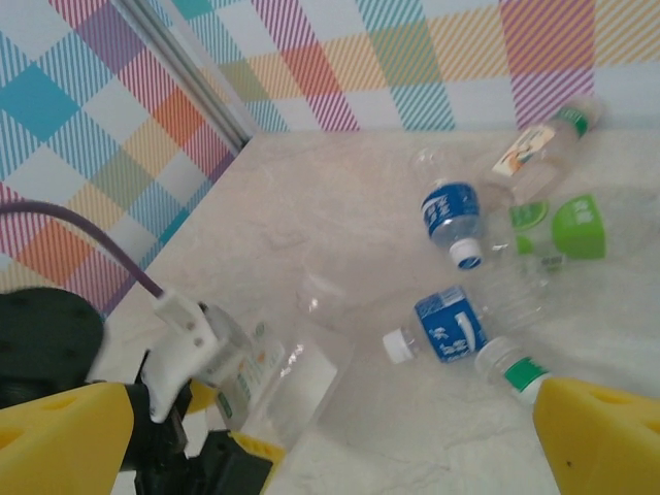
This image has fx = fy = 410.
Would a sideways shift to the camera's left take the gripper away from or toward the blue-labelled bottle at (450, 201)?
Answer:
away from
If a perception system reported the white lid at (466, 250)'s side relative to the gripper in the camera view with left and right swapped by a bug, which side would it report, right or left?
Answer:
left
